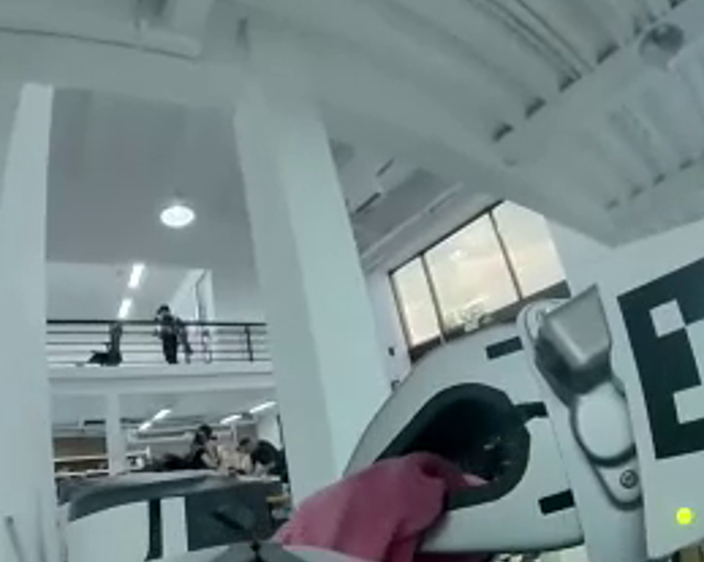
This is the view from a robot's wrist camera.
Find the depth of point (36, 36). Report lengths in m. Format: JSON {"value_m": 0.962}
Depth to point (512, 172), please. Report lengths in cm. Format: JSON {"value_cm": 249.6}
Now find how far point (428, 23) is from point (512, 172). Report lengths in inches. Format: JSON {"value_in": 43.3}
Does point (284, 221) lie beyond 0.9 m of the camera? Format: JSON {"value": true}
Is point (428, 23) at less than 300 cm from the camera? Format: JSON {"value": true}
